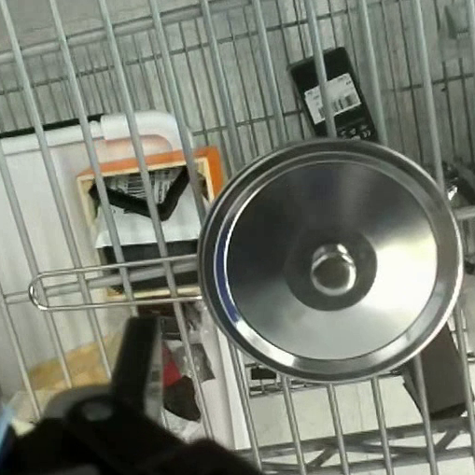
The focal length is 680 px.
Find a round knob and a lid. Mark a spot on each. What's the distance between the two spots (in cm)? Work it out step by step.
Round knob: at (333, 269), depth ≈ 28.1 cm
Lid: at (330, 211), depth ≈ 27.7 cm
Gap in the image plane ≈ 2.4 cm
Depth gap = 28.1 − 27.7 = 0.4 cm
Distance = √(gap in the image plane² + depth gap²) = √(2.4² + 0.4²) = 2.4 cm
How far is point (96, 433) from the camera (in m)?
0.108
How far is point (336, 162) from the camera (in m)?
0.272
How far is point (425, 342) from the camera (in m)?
0.290
